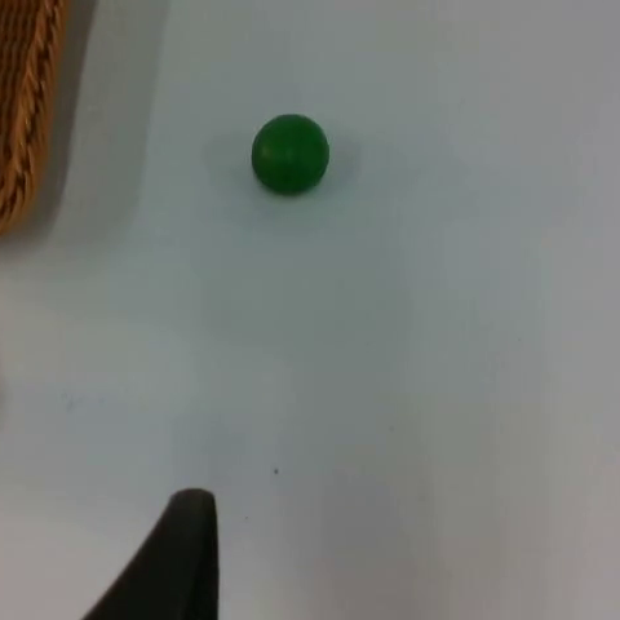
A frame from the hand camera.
Does the green ball measure wider than 70 mm across? -> no
Need depth of the green ball from the camera. -> 435 mm
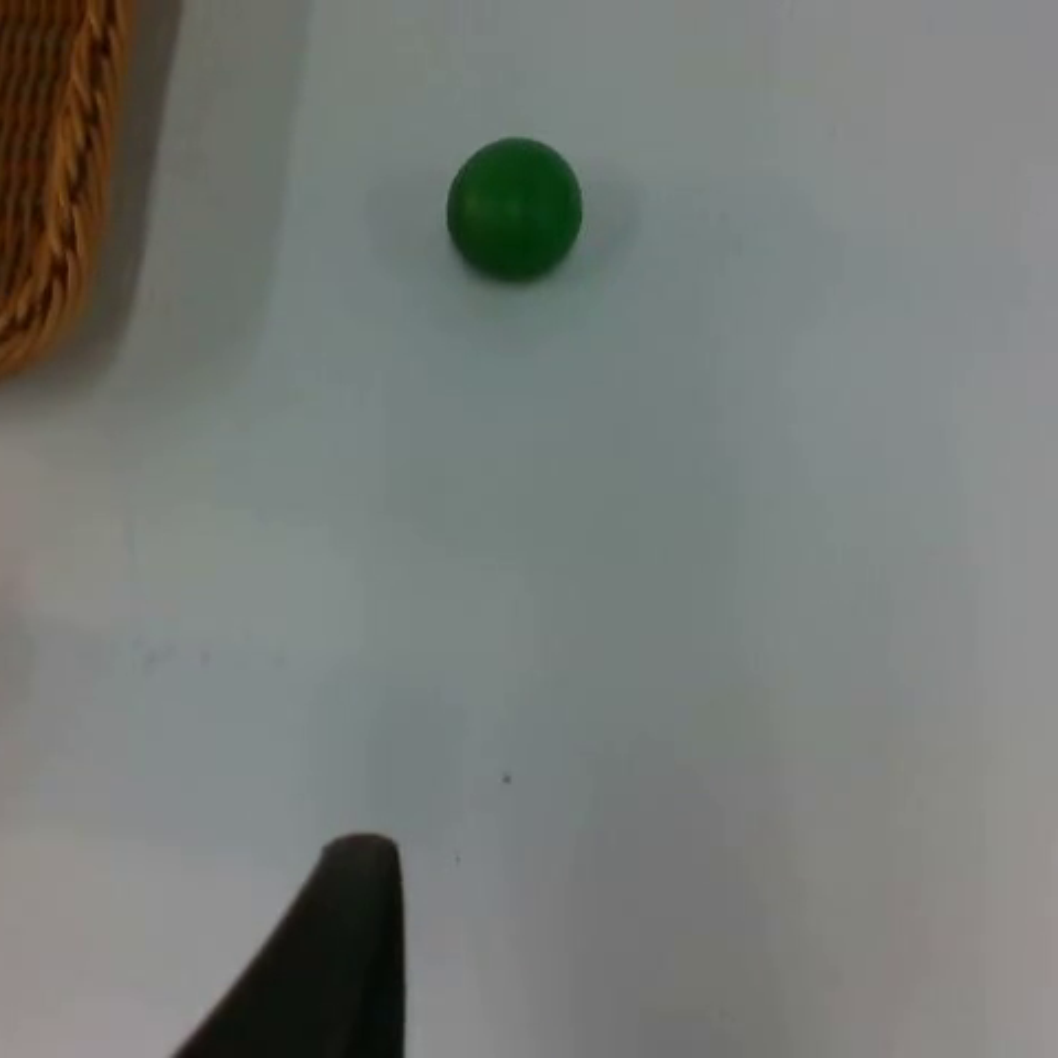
Need depth of the green ball from the camera. -> 422 mm
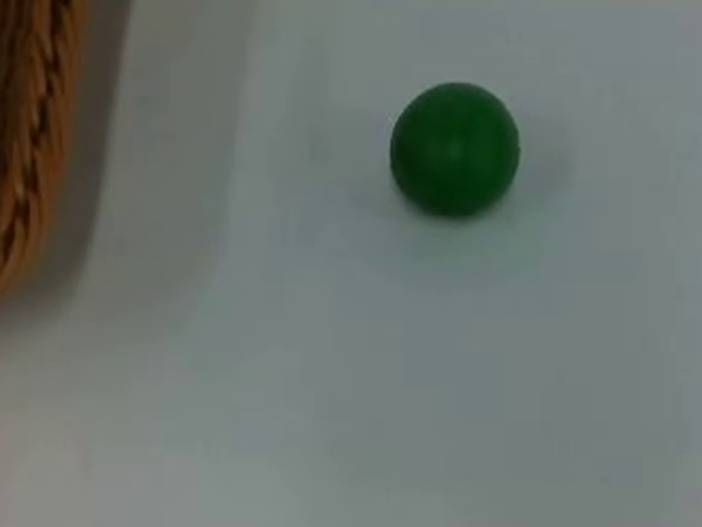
Need depth of the green ball from the camera. -> 427 mm
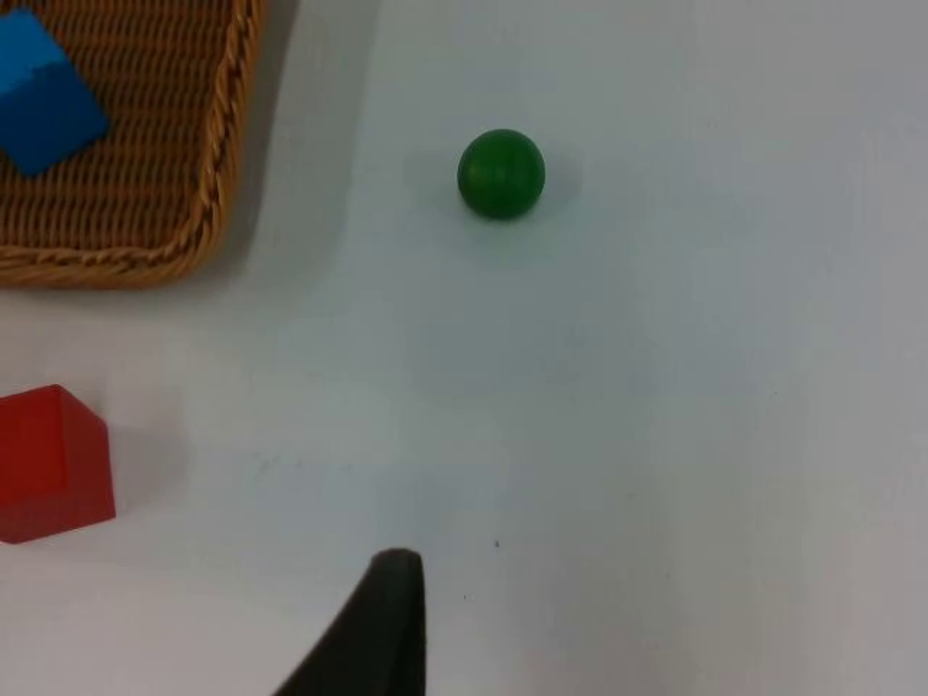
Need depth of the basket from the camera. -> 452 mm
